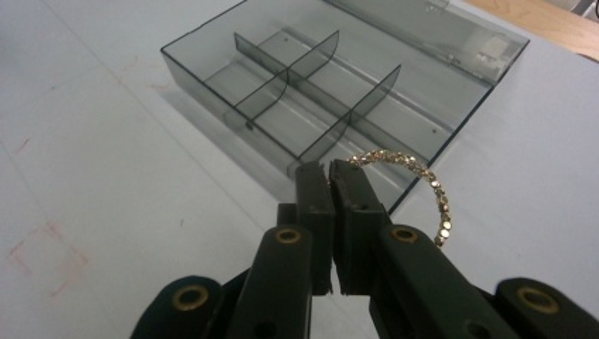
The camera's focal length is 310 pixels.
So how far away from us is pixel (310,65) in this picture (mm)? around 243 mm
Less than 400 mm from the camera: is that where pixel (206,40) is? Reply YES or NO. YES
Work out how far pixel (30,19) is from the camera's viewpoint. I need it in mm. around 292 mm
How far is it from pixel (410,71) over to pixel (390,52) (mm)? around 26 mm
What's the depth of pixel (410,71) in this frame (mm)? around 253 mm
What distance is there between pixel (486,157) and pixel (206,40) (mm)? around 220 mm
Judge whether pixel (486,157) lies more than 520 mm away from the camera. Reply YES or NO. NO
What depth does the camera see pixel (390,52) at (mm)? around 264 mm
